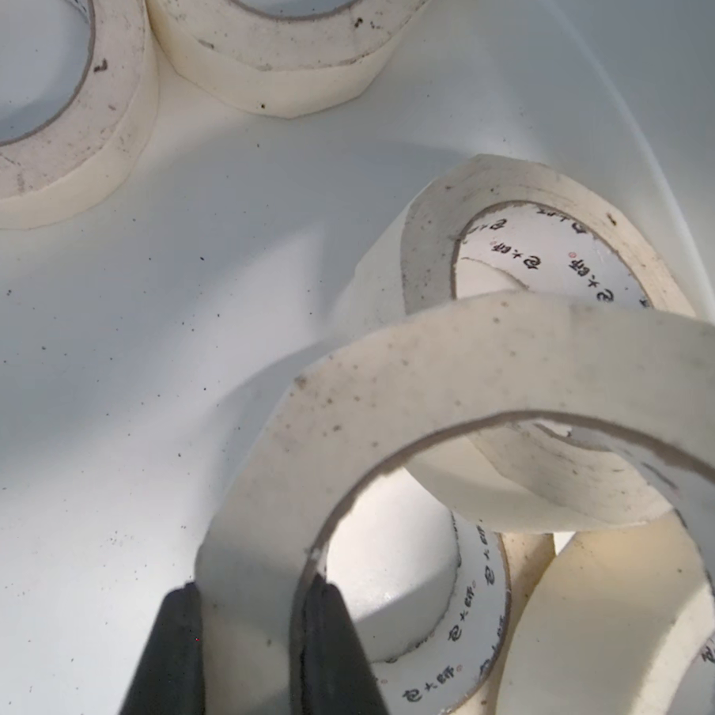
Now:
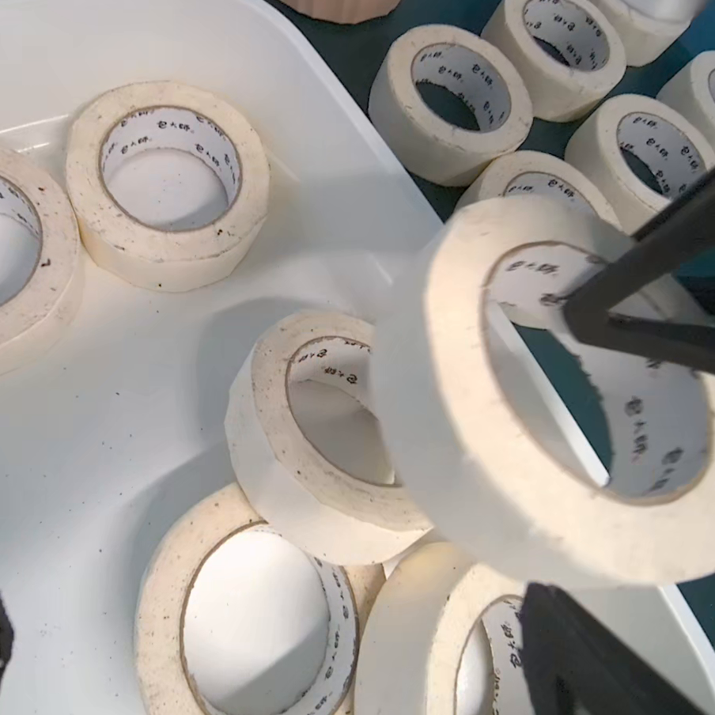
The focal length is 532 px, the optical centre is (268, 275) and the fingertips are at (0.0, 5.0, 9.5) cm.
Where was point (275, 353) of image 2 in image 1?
[437, 227]
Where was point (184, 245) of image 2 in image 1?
[303, 43]
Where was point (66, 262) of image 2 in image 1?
[130, 66]
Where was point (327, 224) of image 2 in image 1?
[530, 8]
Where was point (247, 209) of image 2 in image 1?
out of view
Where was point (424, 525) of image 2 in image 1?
[649, 514]
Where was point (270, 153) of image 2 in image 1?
out of view
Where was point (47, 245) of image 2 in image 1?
[102, 37]
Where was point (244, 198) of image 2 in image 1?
out of view
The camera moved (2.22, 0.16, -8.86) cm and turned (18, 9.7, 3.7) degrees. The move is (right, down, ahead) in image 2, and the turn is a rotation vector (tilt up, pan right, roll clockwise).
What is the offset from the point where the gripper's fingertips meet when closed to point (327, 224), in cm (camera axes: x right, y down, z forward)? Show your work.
Same point in image 1: (530, 8)
Lens distortion: small
With the camera's turn undone = (530, 8) rotated by (-18, -9.7, -3.7) degrees = (397, 193)
Shift in x = 397 − 327 = 70 px
Pixels from centre = 397 − 268 = 129 px
Depth = (focal length × move right − pixels from centre × move ahead) ÷ shift = (532 × 2.22 − 129 × (-8.86)) ÷ 70 = (1181.04 − (-1142.94)) ÷ 70 = 2323.98 ÷ 70 = 33.2 cm
Right of the camera ≈ 3.7 cm
Down from the camera ≈ -3.0 cm
Offset = (right, down, depth) − fingertips = (3.7, -3.0, 33.2) − (0.0, 5.0, 9.5) = (3.7, -8.0, 23.7) cm
If I closed now, would that point be between the fingertips? no
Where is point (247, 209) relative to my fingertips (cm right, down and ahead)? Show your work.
Same point in image 1: out of view, so can't triangulate
Depth by eye ≈ 29.6 cm
Right of the camera ≈ -1.2 cm
Down from the camera ≈ -3.4 cm
Offset = (right, down, depth) − fingertips = (-1.2, -3.4, 29.6) − (0.0, 5.0, 9.5) = (-1.2, -8.4, 20.1) cm
If I closed now, would that point be between the fingertips? no
